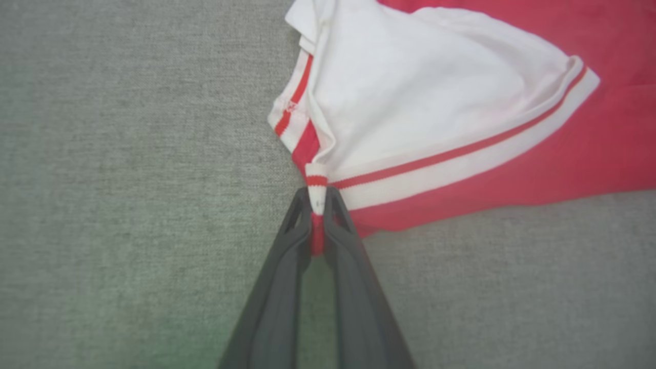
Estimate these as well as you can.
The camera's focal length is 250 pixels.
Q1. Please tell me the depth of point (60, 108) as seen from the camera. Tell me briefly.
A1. Estimated at 10.9 cm.

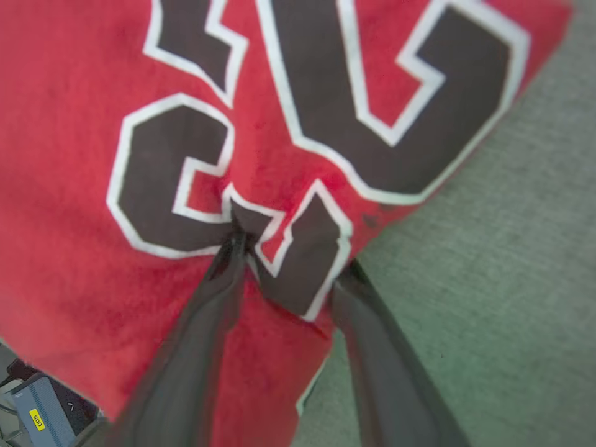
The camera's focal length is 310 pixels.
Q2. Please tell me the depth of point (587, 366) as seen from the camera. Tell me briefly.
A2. Estimated at 7.4 cm.

